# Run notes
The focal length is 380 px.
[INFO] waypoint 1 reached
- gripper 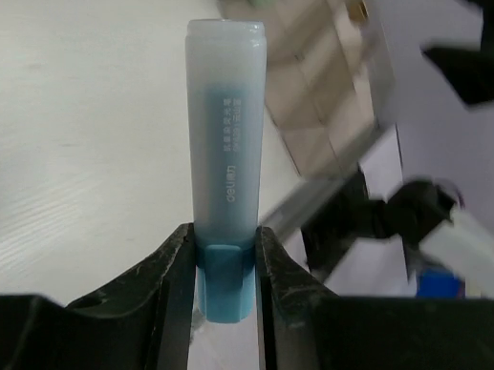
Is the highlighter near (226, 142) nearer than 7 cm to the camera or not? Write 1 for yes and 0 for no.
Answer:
0
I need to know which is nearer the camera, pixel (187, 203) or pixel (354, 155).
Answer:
Pixel (187, 203).
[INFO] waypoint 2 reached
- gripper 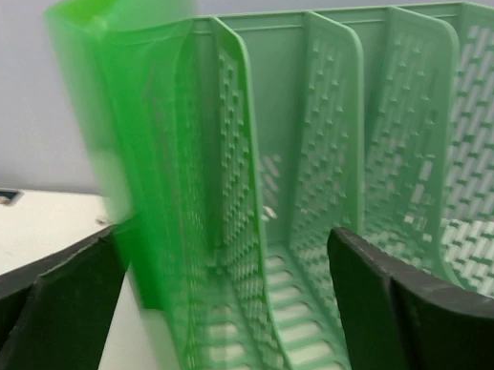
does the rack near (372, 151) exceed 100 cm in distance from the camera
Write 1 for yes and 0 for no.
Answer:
0
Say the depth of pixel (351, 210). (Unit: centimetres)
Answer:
29.5 cm.
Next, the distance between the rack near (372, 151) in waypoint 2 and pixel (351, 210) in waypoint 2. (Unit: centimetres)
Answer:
12.1 cm.
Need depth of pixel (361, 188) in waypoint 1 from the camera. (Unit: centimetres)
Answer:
58.3 cm.
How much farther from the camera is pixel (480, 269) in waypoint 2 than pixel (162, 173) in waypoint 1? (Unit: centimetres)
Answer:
5.4 cm.
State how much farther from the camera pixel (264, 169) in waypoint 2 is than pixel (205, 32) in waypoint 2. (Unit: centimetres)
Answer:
10.2 cm.
